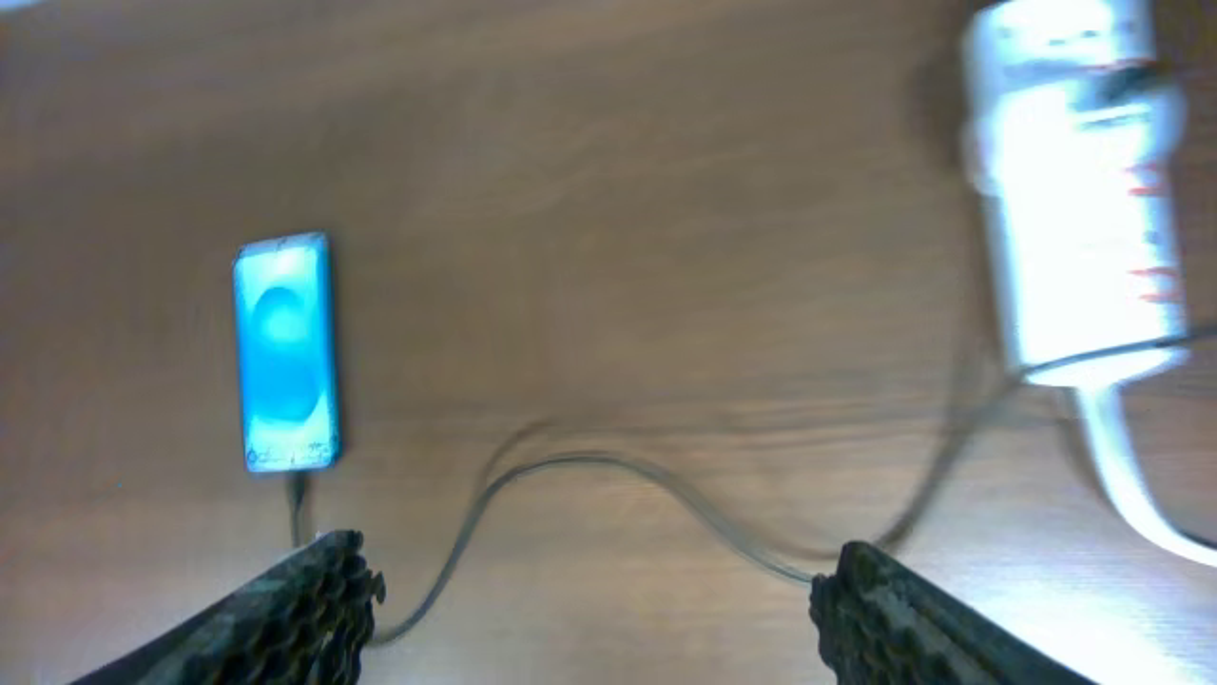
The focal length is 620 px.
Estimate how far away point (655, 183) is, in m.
0.394
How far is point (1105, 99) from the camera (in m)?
0.289
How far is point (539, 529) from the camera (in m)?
0.395
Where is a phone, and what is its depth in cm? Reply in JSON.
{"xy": [280, 267], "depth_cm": 43.6}
